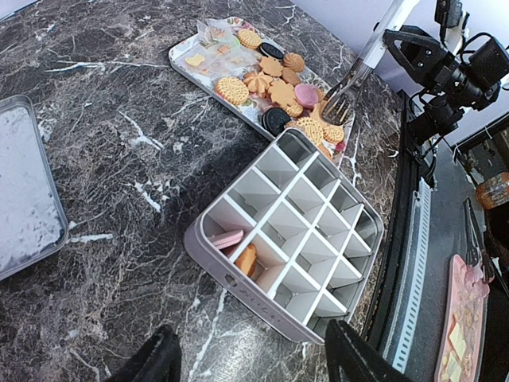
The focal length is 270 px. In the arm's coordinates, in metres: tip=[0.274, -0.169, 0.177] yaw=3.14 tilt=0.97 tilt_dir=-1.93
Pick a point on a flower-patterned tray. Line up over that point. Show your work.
Flower-patterned tray: at (251, 111)
Spot straight below the gripper: (172, 323)
Gap right in the picture ≈ 0.080 m
Gap up in the picture ≈ 0.271 m
Picture right, in the arm's axes = (cos(yaw), sin(yaw)) = (cos(3.14), sin(3.14)) = (-1.000, 0.002)
Picture up, in the arm's axes = (-sin(yaw), cos(yaw)) = (-0.002, -1.000)
Move = gap right × picture right + gap up × picture up = 0.080 × (-1.000, 0.002) + 0.271 × (-0.002, -1.000) = (-0.081, -0.271) m
New position = tip + move = (0.274, -0.169) + (-0.081, -0.271) = (0.193, -0.440) m
Distance to move = √((-0.081)² + (-0.271)²) = 0.283 m
Lined up to begin with (within 0.02 m)? 0.283 ≥ 0.02, so no
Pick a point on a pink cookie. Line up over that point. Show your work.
Pink cookie: at (306, 95)
Spot straight below the gripper: (172, 323)
Gap right in the picture ≈ 0.164 m
Gap up in the picture ≈ 0.319 m
Picture right, in the arm's axes = (cos(yaw), sin(yaw)) = (cos(3.14), sin(3.14)) = (-1.000, 0.002)
Picture up, in the arm's axes = (-sin(yaw), cos(yaw)) = (-0.002, -1.000)
Move = gap right × picture right + gap up × picture up = 0.164 × (-1.000, 0.002) + 0.319 × (-0.002, -1.000) = (-0.165, -0.319) m
New position = tip + move = (0.274, -0.169) + (-0.165, -0.319) = (0.109, -0.488) m
Distance to move = √((-0.165)² + (-0.319)²) = 0.359 m
Lined up to begin with (within 0.02 m)? 0.359 ≥ 0.02, so no
